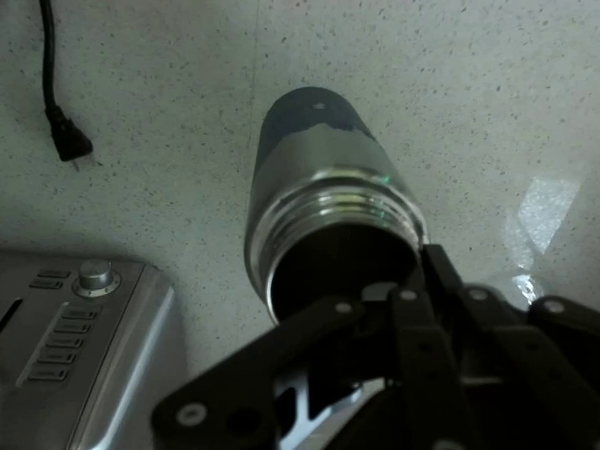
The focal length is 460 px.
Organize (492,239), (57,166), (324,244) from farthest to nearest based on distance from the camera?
(492,239), (57,166), (324,244)

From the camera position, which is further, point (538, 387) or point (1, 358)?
point (1, 358)

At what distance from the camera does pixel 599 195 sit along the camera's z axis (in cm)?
41.9

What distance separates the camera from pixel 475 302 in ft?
0.396

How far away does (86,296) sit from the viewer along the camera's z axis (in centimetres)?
38.7

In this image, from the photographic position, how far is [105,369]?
0.336m

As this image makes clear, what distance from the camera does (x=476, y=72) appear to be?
35.8cm

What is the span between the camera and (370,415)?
8.6cm

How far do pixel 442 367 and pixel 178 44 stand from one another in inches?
12.76

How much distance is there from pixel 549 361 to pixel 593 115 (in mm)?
368

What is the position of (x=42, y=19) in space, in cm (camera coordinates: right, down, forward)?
(-17.9, -14.3, 33.4)

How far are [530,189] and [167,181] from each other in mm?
331

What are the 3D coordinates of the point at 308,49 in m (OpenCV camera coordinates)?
(0.007, -0.134, 0.349)

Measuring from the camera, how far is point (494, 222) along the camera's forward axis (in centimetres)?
43.8

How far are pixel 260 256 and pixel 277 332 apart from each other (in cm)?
5.5

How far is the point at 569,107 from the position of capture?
0.371 meters

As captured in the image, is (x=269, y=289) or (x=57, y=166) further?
(x=57, y=166)
